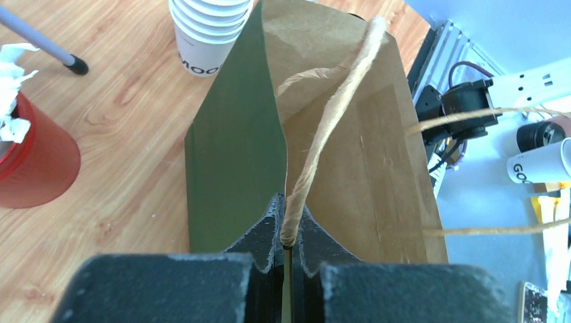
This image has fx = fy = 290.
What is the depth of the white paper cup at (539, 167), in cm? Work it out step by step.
True size: about 7.2 cm
Edges: (538, 148), (540, 182)
Size in the image = sqrt((540 - 538)^2 + (182 - 148)^2) = 34 px
Depth = focal length * true size / size in the image = 290 * 7.2 / 34 = 61.4 cm
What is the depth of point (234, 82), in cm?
20.5
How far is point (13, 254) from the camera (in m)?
0.315
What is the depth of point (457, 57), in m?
0.676
